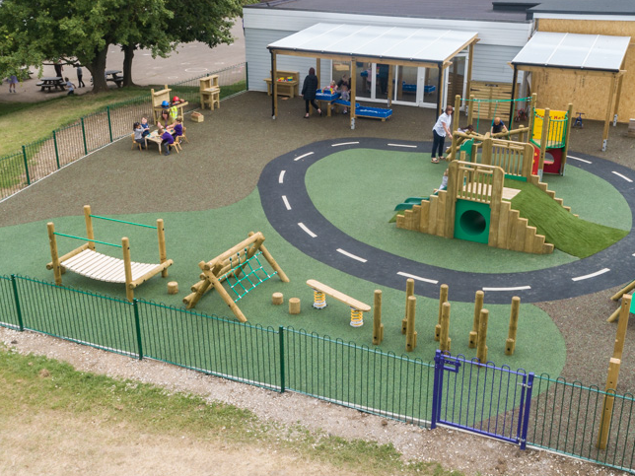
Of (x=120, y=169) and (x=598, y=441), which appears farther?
(x=120, y=169)

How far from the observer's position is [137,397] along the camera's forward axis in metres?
11.9

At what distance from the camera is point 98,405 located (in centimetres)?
1177

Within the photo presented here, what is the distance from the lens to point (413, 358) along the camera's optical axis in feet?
40.8

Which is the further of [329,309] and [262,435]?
[329,309]

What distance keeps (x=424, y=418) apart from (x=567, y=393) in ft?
7.97

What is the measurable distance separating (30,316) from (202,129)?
521 inches

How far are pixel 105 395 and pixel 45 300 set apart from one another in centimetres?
377

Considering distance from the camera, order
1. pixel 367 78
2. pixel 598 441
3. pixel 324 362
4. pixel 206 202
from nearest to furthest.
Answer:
pixel 598 441, pixel 324 362, pixel 206 202, pixel 367 78

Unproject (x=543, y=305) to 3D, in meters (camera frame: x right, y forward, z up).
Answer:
(4.40, 14.25, -1.30)

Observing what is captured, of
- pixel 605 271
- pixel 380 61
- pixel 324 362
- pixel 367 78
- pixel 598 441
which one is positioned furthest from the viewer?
pixel 367 78

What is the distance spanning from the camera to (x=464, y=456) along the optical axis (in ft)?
33.9

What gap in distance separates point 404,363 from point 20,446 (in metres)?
6.25

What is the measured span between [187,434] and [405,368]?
3.86 meters

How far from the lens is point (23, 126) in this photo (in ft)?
89.9

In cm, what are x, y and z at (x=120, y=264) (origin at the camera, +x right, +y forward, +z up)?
(-420, 1540, -57)

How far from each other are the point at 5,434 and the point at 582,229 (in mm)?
13007

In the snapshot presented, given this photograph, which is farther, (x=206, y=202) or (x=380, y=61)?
(x=380, y=61)

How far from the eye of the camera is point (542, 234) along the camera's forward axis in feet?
54.5

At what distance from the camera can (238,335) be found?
1336 centimetres

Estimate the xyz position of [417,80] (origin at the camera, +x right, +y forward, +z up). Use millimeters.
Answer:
(4013, 29138, 6333)

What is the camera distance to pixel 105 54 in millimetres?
32576

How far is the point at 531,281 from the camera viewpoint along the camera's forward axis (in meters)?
15.2
